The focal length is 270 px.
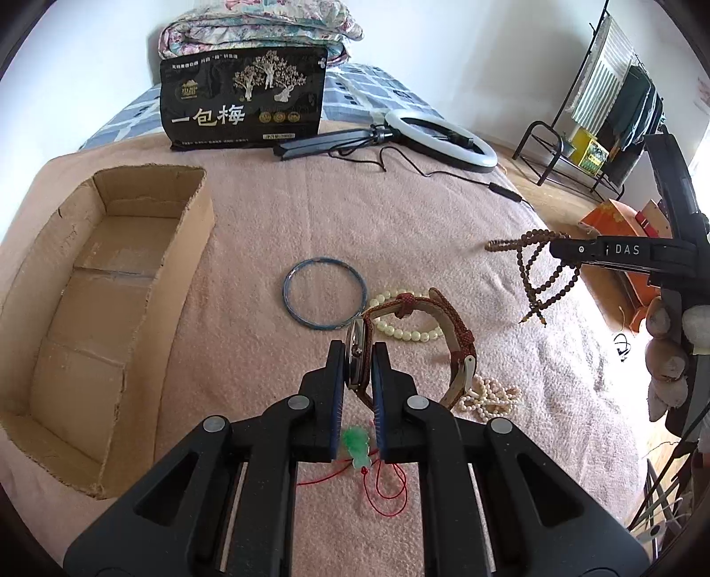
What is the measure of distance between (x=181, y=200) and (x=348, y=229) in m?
0.172

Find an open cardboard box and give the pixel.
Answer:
(107, 311)

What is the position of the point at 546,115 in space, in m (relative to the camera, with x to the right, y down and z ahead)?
(1.495, -1.290, 1.456)

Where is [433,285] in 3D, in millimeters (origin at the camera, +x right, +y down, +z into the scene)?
(74, 5, 255)

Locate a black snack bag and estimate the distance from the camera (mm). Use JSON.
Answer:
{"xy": [244, 98], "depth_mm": 284}

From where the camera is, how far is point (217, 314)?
190 millimetres

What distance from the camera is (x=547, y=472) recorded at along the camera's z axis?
41 millimetres

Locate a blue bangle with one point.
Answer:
(326, 293)

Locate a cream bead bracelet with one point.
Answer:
(403, 333)

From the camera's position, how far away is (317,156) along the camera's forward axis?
354 mm

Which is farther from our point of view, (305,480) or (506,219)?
(506,219)

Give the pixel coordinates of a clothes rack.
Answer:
(613, 116)

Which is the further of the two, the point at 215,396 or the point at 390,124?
the point at 390,124

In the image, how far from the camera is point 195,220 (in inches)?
7.20

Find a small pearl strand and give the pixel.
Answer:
[491, 397]

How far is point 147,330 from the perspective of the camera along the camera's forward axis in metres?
0.119

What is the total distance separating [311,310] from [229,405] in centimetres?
9.6

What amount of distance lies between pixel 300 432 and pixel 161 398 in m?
0.146

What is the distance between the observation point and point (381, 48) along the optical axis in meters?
1.086

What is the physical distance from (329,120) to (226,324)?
0.419 metres

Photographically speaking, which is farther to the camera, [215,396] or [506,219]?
[506,219]

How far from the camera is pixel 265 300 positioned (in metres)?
0.208

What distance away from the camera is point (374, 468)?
14.9 centimetres
